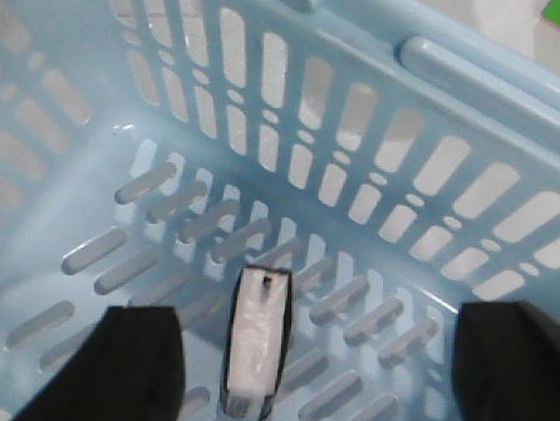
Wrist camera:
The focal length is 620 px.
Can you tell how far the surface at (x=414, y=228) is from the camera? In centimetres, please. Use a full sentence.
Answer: Seen from the camera, the surface at (x=414, y=228) lies at a depth of 29.7 centimetres.
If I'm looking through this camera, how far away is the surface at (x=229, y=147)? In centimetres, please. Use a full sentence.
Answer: The surface at (x=229, y=147) has a depth from the camera of 34.2 centimetres.
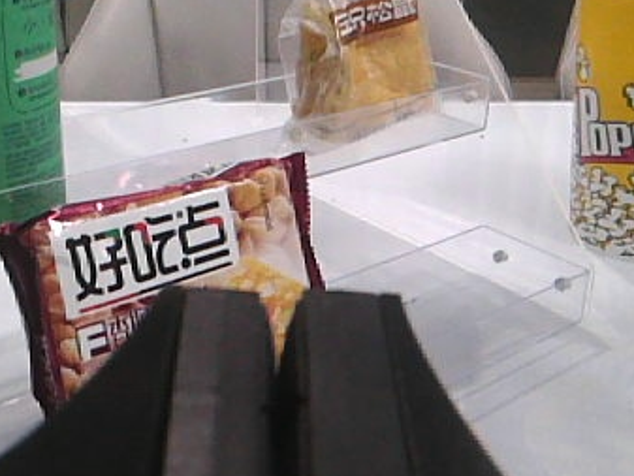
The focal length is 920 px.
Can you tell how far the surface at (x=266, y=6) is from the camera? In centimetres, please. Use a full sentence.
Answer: Seen from the camera, the surface at (x=266, y=6) lies at a depth of 107.2 centimetres.
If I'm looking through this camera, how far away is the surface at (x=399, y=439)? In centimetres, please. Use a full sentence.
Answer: The surface at (x=399, y=439) has a depth from the camera of 8.6 centimetres.
